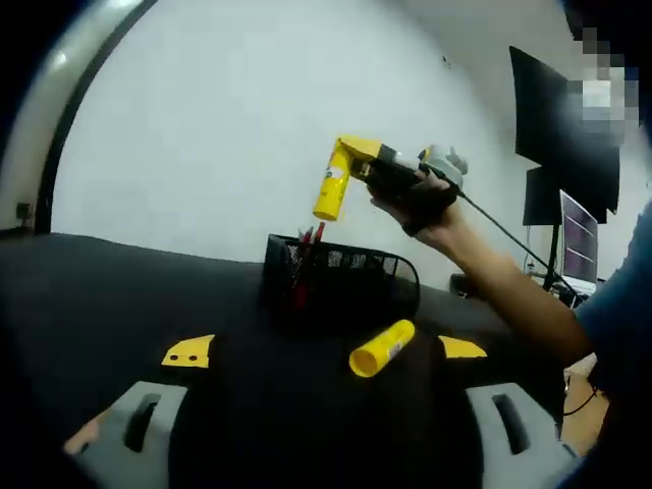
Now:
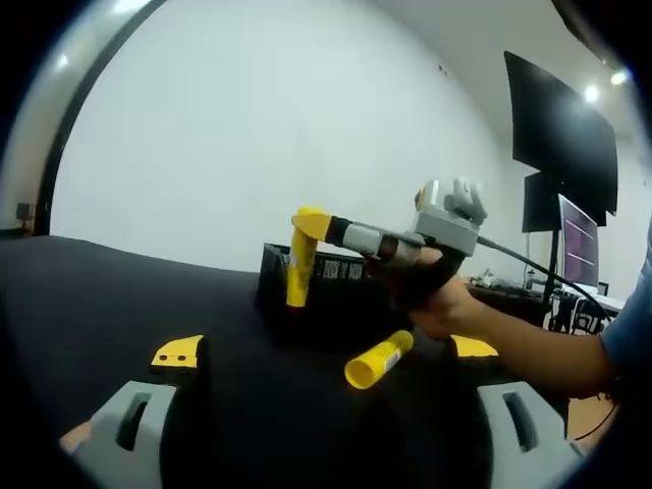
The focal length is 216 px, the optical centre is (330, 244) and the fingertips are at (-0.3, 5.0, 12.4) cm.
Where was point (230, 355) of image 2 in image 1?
[238, 347]
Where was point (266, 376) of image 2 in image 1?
[273, 366]
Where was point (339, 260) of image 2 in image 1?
[342, 251]
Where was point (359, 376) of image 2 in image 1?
[362, 365]
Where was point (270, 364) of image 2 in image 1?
[277, 354]
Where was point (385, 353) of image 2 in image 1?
[388, 343]
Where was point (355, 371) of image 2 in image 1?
[359, 360]
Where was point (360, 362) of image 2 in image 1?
[364, 351]
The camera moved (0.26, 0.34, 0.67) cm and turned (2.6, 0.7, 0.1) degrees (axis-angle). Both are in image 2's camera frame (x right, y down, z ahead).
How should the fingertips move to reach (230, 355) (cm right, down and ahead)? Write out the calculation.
In image 1: (238, 347)
Lens distortion: too large to triangulate
Depth ≈ 16.3 cm
Right of the camera ≈ -9.1 cm
Down from the camera ≈ 10.0 cm
From the fingertips = (right, down, depth) − fingertips = (-9.1, 10.0, 16.3) − (-0.3, 5.0, 12.4) = (-8.8, 5.0, 3.9) cm
Is that point where the fingertips would close? no
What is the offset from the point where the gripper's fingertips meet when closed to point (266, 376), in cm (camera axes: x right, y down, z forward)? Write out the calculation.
In image 1: (273, 366)
Lens distortion: too large to triangulate
Depth ≈ 14.6 cm
Right of the camera ≈ -5.2 cm
Down from the camera ≈ 10.7 cm
From the fingertips = (right, down, depth) − fingertips = (-5.2, 10.7, 14.6) − (-0.3, 5.0, 12.4) = (-4.9, 5.7, 2.2) cm
Is that point where the fingertips would close? no
